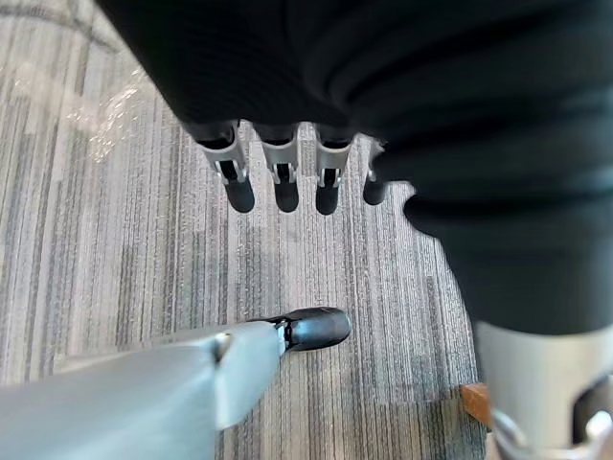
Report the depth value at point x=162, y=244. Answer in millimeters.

The camera sees point x=162, y=244 at a depth of 517mm.

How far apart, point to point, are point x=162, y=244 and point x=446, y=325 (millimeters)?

The Euclidean distance from point x=162, y=244 to point x=446, y=325 measures 525mm.

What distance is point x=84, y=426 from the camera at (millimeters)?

From the viewpoint of this photo, point x=84, y=426 is 109mm away.

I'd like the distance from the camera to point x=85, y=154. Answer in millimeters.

The distance from the camera to point x=85, y=154 is 529mm.

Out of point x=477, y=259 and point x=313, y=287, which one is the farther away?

Between point x=313, y=287 and point x=477, y=259, the one that lies farther from the camera is point x=313, y=287.

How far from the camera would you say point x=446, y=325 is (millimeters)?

The range from the camera to point x=446, y=325 is 515mm.

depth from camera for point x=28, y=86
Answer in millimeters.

Point x=28, y=86 lies at roughly 539mm from the camera.

